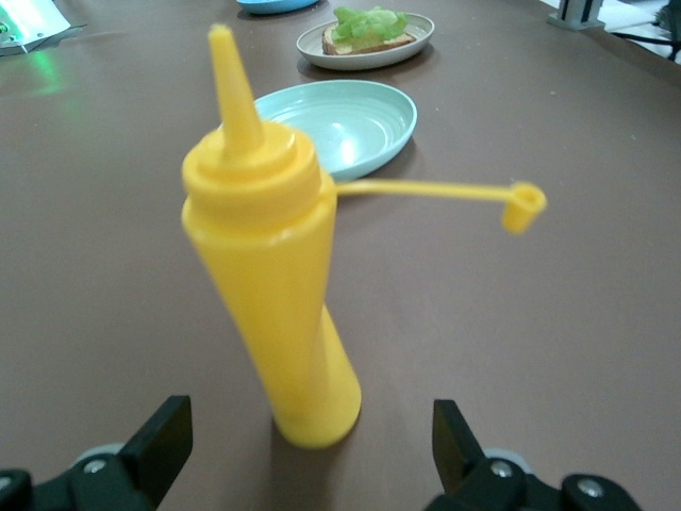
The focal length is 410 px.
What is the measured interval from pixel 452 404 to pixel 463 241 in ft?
0.56

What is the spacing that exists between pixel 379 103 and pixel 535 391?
33.3 cm

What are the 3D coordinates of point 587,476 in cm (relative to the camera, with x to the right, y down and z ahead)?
(5.8, 5.2, 9.7)

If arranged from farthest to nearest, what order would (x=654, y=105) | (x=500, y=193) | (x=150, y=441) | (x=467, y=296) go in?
(x=654, y=105), (x=500, y=193), (x=467, y=296), (x=150, y=441)

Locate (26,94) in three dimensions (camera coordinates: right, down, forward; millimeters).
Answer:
(-516, -266, 664)

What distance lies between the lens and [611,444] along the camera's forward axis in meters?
0.18

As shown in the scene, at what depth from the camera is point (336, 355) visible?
0.538 feet

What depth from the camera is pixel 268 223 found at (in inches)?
4.07

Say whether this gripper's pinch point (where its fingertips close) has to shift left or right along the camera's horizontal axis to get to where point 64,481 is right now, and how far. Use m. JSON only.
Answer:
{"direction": "left", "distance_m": 0.058}

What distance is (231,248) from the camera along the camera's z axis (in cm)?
10.5

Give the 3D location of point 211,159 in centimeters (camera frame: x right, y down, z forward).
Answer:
(-3.2, -2.4, 10.1)

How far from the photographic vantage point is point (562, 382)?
0.21 metres

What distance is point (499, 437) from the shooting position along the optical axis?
0.19 meters

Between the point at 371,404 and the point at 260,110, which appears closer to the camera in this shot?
the point at 371,404

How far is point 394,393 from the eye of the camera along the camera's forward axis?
21.4cm

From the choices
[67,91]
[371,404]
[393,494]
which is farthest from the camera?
[67,91]

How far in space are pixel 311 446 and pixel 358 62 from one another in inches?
18.95

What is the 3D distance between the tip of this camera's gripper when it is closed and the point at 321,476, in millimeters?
48

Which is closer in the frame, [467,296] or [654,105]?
[467,296]

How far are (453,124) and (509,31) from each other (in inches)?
11.68

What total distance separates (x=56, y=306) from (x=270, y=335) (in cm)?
24.8

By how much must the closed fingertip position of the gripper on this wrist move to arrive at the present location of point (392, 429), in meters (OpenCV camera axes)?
(0.035, 0.024, 0.036)

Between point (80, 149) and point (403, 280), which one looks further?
point (80, 149)

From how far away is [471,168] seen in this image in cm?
35.3

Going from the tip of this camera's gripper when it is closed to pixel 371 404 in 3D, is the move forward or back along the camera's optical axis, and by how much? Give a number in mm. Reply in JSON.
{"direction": "forward", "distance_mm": 48}

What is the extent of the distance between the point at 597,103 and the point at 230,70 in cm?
43.6

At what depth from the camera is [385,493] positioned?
0.590ft
